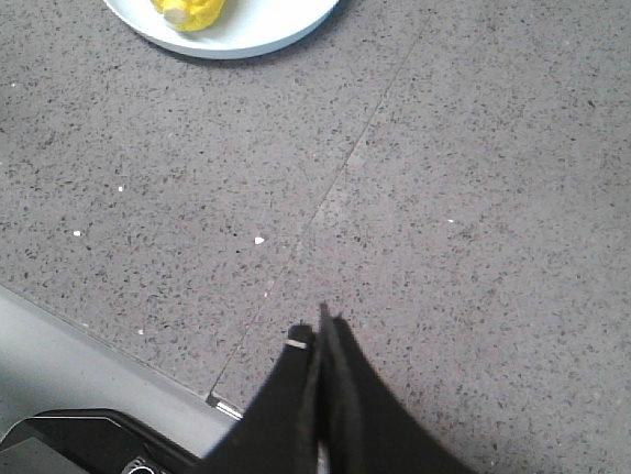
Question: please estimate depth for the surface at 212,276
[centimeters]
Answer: It's 30.1 cm away.

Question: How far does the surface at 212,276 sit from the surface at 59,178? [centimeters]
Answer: ~11.2 cm

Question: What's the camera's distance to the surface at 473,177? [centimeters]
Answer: I'd say 33.3 cm.

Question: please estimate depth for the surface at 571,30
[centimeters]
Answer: It's about 38.4 cm away.

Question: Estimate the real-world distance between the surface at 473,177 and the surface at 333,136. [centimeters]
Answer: Around 9.0 cm.

